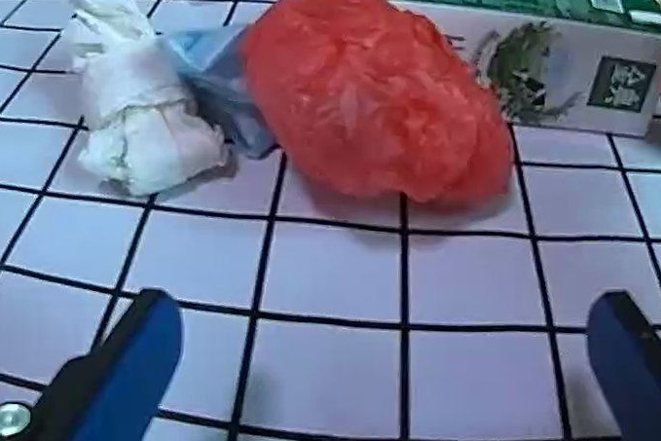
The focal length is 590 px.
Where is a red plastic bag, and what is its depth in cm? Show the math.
Position in the image: (375, 109)
Edge pixels: (300, 169), (448, 47)
Span in the image = sqrt((448 - 300)**2 + (169 - 47)**2) = 192 px
Actual span ~ 5.8 cm
Distance from the camera = focal length * actual span / span in the image = 590 * 5.8 / 192 = 17.8 cm
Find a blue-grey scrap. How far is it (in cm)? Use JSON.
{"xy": [219, 70], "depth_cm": 20.2}
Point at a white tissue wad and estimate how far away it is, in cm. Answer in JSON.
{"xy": [131, 99], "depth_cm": 20.4}
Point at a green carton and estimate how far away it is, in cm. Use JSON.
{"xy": [551, 51], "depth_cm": 22.4}
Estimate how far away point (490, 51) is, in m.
0.229
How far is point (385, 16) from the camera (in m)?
0.174
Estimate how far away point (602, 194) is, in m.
0.222
